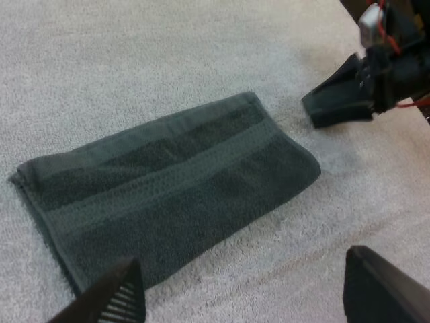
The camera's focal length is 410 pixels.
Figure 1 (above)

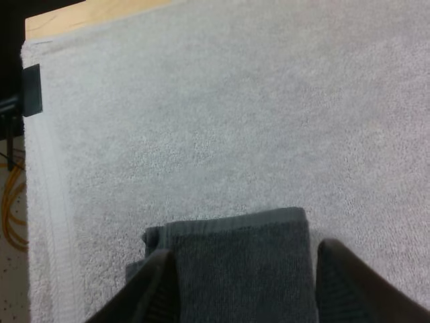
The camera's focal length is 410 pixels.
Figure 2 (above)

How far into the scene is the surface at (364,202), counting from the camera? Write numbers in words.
Thirty-seven centimetres

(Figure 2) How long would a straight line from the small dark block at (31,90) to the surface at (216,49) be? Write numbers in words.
Twenty-one centimetres

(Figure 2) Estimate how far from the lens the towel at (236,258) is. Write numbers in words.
Thirty-four centimetres

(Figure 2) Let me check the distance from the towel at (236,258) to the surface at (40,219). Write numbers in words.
Twenty-one centimetres

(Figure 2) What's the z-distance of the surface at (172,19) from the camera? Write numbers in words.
Forty-seven centimetres

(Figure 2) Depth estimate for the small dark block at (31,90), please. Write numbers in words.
Forty-seven centimetres

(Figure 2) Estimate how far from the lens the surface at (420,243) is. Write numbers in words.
Thirty-six centimetres

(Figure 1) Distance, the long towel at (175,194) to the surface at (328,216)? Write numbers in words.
Eighteen centimetres

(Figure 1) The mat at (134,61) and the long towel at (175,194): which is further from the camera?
The mat

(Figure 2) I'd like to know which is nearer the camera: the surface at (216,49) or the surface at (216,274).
The surface at (216,274)

